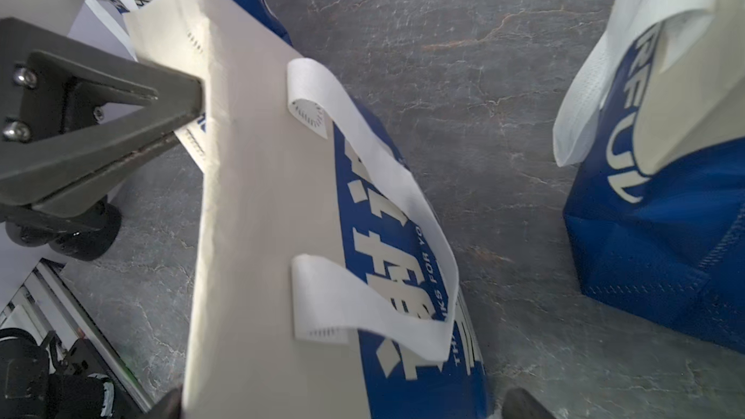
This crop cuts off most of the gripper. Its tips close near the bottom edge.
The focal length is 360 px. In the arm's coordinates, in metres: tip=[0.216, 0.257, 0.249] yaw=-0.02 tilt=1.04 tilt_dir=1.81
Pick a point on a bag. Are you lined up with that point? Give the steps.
Bag: pixel (712, 210)
Spot straight below the gripper: (399, 418)
Offset right in the image ≈ 0.141 m
Offset up in the image ≈ 0.081 m
Image right, in the arm's axes = (cos(yaw), sin(yaw)) = (cos(-0.02), sin(-0.02)) = (1.000, -0.020)
Image up, in the arm's axes = (-sin(yaw), cos(yaw)) = (0.020, 1.000)
Move = offset right × image right + offset up × image up = 0.141 × (1.000, -0.020) + 0.081 × (0.020, 1.000) = (0.143, 0.078) m
New position = tip + move = (0.216, 0.257) + (0.143, 0.078) = (0.359, 0.335) m
Length of the move = √(0.143² + 0.078²) = 0.163 m
Lined up (within 0.02 m)? 0.163 ≥ 0.02, so no
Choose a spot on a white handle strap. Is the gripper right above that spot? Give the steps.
White handle strap: pixel (335, 302)
Spot straight below the gripper: (399, 418)
Offset right in the image ≈ -0.009 m
Offset up in the image ≈ 0.031 m
Image right, in the arm's axes = (cos(yaw), sin(yaw)) = (cos(-0.02), sin(-0.02)) = (1.000, -0.020)
Image up, in the arm's axes = (-sin(yaw), cos(yaw)) = (0.020, 1.000)
Move = offset right × image right + offset up × image up = -0.009 × (1.000, -0.020) + 0.031 × (0.020, 1.000) = (-0.008, 0.031) m
New position = tip + move = (0.216, 0.257) + (-0.008, 0.031) = (0.208, 0.288) m
Length of the move = √((-0.008)² + 0.031²) = 0.032 m
Lined up (within 0.02 m)? 0.032 ≥ 0.02, so no
